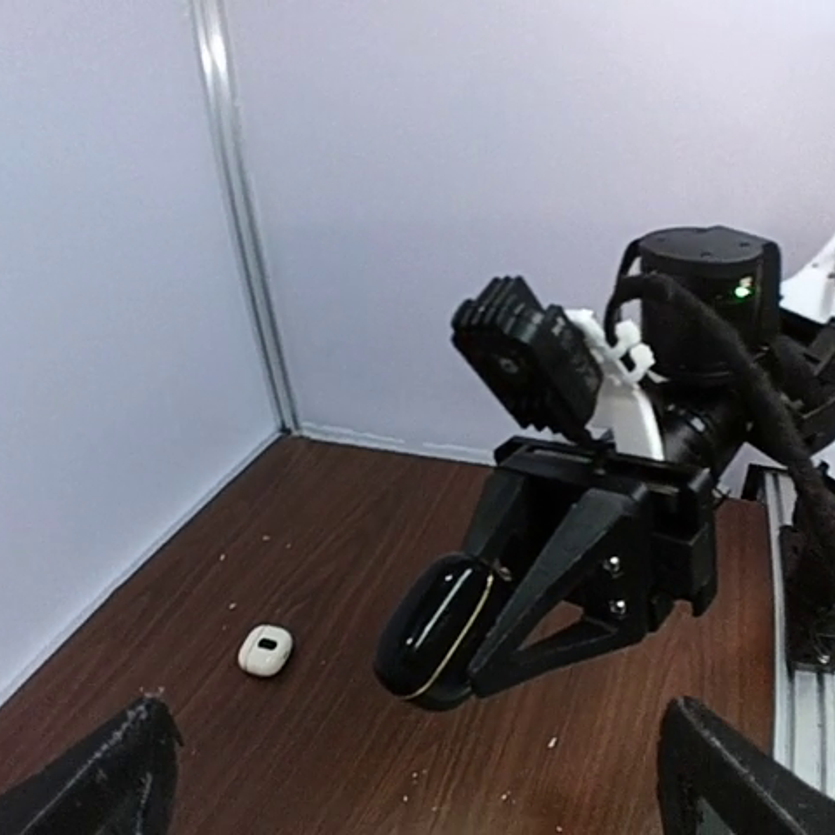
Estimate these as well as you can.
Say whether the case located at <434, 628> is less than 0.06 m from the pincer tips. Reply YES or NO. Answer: NO
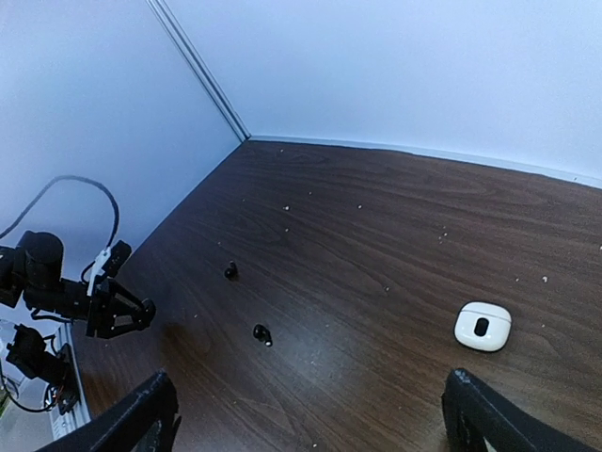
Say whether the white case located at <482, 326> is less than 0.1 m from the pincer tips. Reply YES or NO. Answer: NO
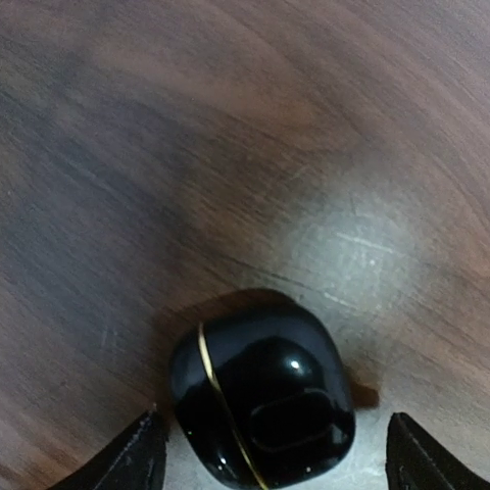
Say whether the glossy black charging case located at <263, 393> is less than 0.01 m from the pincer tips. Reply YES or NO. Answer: NO
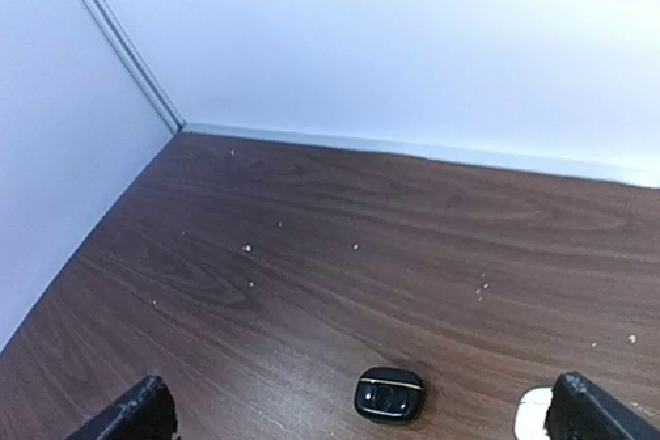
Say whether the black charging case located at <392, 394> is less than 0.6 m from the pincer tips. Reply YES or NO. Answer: YES
